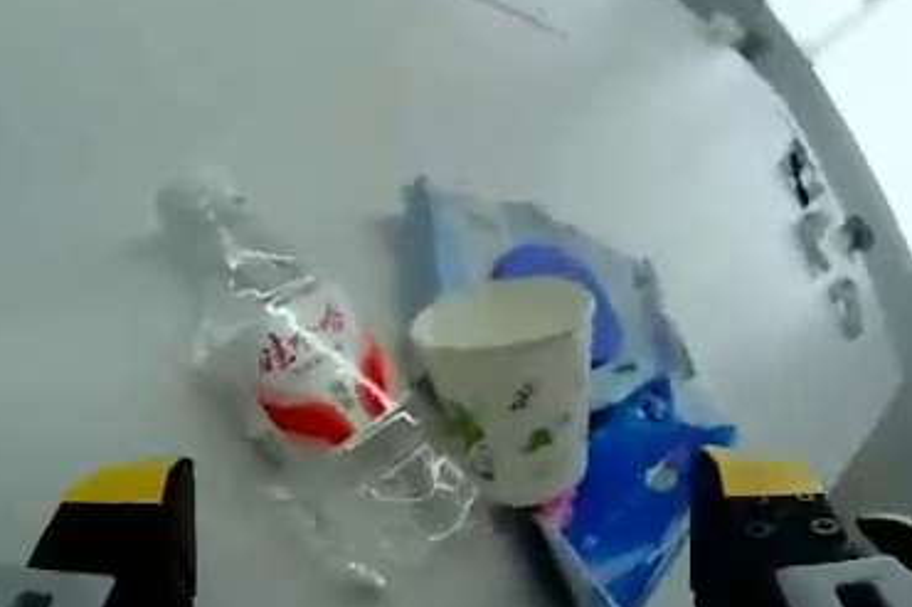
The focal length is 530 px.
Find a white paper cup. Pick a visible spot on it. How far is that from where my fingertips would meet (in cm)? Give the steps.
Where the fingertips would meet: at (416, 442), depth: about 12.4 cm
White paper cup: at (504, 346), depth: about 18.4 cm
Forward = object depth - fingertip depth = 18.4 - 12.4 = 6.0 cm
Right of the fingertips: about 3.0 cm
Down from the fingertips: about -1.2 cm
Distance = sqrt(forward^2 + right^2 + down^2) = sqrt(6.0^2 + 3.0^2 + (-1.2)^2) = 6.8 cm
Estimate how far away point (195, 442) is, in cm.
17.4
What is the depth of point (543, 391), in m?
0.184
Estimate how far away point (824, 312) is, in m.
0.718
